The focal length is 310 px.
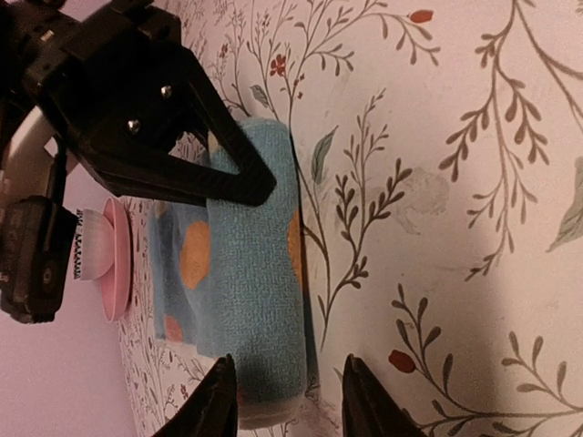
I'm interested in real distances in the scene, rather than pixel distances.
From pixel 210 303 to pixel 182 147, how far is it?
0.606 feet

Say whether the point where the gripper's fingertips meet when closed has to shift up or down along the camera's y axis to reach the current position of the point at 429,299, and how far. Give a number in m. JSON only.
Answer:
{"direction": "up", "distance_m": 0.023}

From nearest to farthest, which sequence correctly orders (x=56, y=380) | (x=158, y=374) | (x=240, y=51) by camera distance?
(x=240, y=51)
(x=158, y=374)
(x=56, y=380)

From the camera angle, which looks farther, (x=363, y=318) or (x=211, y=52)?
(x=211, y=52)

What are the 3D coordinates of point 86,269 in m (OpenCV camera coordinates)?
(-0.309, 0.086, 0.403)

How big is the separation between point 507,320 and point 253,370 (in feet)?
0.301

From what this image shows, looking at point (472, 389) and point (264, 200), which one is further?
point (264, 200)

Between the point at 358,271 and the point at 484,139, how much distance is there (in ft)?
0.221

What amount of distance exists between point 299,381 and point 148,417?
379mm

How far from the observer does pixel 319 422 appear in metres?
0.124

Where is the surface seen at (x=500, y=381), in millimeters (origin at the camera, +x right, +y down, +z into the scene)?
(65, 52, 71)

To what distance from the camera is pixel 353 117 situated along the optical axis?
0.125 metres

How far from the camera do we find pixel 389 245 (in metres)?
0.109

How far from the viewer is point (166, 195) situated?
0.137 meters

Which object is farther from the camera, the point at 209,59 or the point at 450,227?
the point at 209,59

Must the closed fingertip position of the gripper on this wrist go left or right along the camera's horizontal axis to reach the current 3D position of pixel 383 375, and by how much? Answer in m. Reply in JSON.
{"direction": "right", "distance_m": 0.035}

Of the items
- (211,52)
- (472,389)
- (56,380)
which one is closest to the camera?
(472,389)

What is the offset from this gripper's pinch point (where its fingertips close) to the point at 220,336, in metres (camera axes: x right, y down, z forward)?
(-0.028, -0.002, 0.024)

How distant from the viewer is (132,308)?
39.1cm

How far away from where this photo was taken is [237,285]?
11.8cm

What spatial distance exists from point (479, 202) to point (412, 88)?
0.162ft

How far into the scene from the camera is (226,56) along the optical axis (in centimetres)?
22.2

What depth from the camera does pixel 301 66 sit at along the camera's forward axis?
15.3 cm

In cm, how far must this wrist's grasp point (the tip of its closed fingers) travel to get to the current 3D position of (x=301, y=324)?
3.3

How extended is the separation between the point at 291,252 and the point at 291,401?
6.4 cm

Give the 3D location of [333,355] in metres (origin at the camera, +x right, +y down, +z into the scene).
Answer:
(0.019, 0.061, 0.123)

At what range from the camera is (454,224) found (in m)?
0.090
